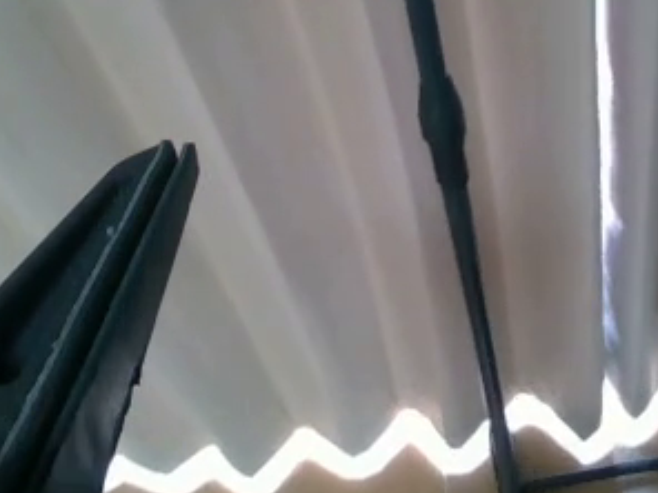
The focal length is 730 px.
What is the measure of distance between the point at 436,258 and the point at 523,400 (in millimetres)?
427

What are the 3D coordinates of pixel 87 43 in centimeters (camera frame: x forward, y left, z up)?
(70.0, 22.7, 19.4)

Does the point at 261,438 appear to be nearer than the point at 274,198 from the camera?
No

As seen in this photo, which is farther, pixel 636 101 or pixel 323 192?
pixel 323 192

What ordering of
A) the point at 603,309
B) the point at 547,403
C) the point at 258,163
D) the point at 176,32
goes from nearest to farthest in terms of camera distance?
the point at 176,32 → the point at 258,163 → the point at 603,309 → the point at 547,403

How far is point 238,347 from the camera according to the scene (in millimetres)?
1076

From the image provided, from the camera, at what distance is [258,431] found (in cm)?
123.6

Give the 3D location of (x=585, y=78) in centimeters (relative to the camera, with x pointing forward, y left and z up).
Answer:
(67.7, -24.9, 16.3)

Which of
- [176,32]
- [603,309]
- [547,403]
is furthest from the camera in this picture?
[547,403]

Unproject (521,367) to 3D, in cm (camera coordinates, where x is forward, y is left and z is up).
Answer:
(111.7, -29.7, -18.7)

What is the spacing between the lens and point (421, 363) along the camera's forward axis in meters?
1.067

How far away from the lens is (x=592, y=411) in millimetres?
1123

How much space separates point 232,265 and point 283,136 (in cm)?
21.8

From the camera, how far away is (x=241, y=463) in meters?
1.264

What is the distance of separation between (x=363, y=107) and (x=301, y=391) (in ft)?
1.826

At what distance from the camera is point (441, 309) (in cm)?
94.8

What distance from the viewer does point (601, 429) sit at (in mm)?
1146

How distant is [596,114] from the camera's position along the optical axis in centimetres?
70.8

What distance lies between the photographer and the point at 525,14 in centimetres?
65.3

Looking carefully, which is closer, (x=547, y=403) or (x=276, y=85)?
(x=276, y=85)

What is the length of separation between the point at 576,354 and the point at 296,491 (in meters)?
0.527

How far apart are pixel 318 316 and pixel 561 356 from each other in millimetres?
362

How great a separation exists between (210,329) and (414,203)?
38.2cm
